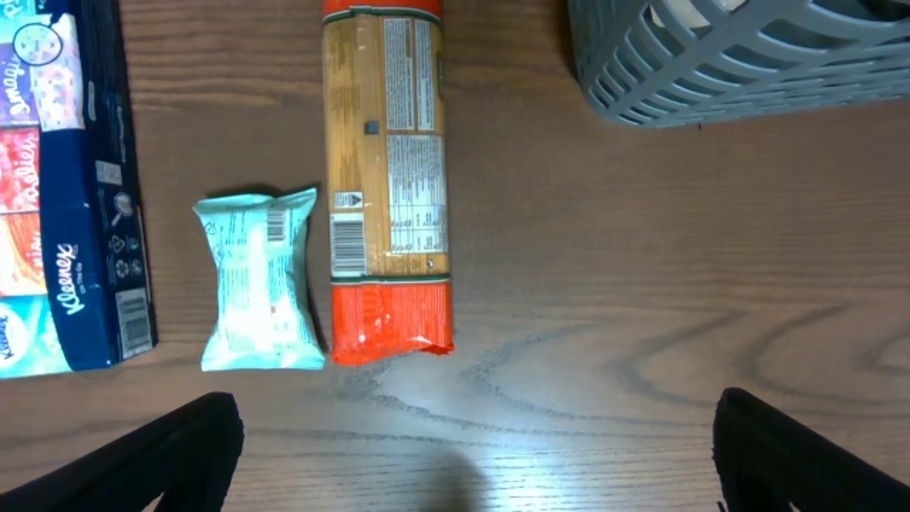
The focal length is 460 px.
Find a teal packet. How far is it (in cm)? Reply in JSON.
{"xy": [262, 278], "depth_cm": 31.2}
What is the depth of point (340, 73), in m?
0.312
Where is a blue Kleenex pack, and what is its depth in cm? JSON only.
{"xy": [64, 185], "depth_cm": 28.7}
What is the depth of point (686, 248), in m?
0.351
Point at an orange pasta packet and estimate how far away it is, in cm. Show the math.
Location: (384, 185)
Edges: (327, 183), (445, 179)
Apparent size = sqrt((445 - 327)^2 + (183 - 179)^2) = 118 px
Physical size ≈ 8.2 cm
Depth = focal length * physical size / apparent size = 460 * 8.2 / 118 = 32.0 cm
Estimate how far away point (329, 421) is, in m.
0.352
